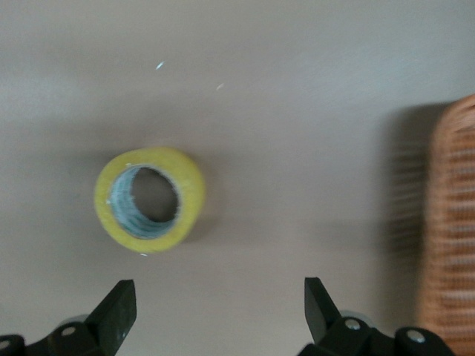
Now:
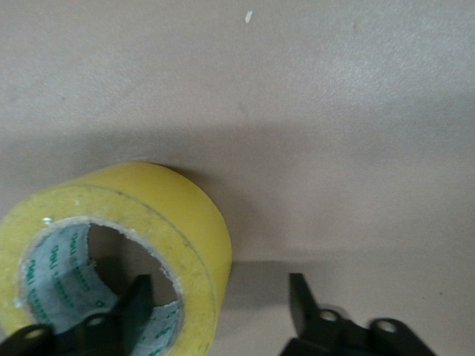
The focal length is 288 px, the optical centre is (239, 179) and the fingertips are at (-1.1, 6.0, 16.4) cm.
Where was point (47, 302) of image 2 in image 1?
[116, 206]
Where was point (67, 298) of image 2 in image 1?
[123, 208]
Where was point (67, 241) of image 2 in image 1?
[127, 180]
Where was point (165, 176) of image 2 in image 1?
[179, 152]
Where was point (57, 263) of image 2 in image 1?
[121, 190]
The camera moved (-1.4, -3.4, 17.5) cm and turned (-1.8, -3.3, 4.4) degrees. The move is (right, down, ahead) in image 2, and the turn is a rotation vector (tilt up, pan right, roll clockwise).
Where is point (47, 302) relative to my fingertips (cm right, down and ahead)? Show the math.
In image 1: (116, 206)
Lens distortion: small
With the camera's turn undone = (116, 206) rotated by (1.8, 3.3, -4.4) degrees = (137, 205)
Disparity in y = 205 - 302 = -97 px
Pixels from centre = 205 - 179 = 26 px
Depth = (focal length × move down - pixels from centre × move ahead) / disparity = (288 × (-3.4) - 26 × 17.5) / (-97) = (-979.2 - 455) / (-97) = -1434.2 / (-97) = 14.8 cm
Right of the camera ≈ -10.0 cm
Down from the camera ≈ 6.4 cm
From the fingertips = (right, down, depth) - fingertips = (-10.0, 6.4, 14.8) - (-1.1, 6.0, 16.4) = (-8.9, 0.4, -1.6) cm
Between the fingers? no
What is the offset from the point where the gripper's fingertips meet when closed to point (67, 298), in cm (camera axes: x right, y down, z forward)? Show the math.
In image 1: (123, 208)
Lens distortion: small
With the camera's turn undone = (123, 208) rotated by (1.8, 3.3, -4.4) degrees = (144, 206)
Disparity in y = 206 - 298 = -92 px
Pixels from centre = 206 - 179 = 27 px
Depth = (focal length × move down - pixels from centre × move ahead) / disparity = (288 × (-3.4) - 27 × 17.5) / (-92) = (-979.2 - 472.5) / (-92) = -1451.7 / (-92) = 15.8 cm
Right of the camera = (x - centre x) × depth / focal length = (67 - 239) × 15.8 / 288 = -9.4 cm
Down from the camera = (y - centre y) × depth / focal length = (298 - 179) × 15.8 / 288 = 6.5 cm
From the fingertips = (right, down, depth) - fingertips = (-9.4, 6.5, 15.8) - (-1.1, 6.0, 16.4) = (-8.3, 0.5, -0.6) cm
Between the fingers? no
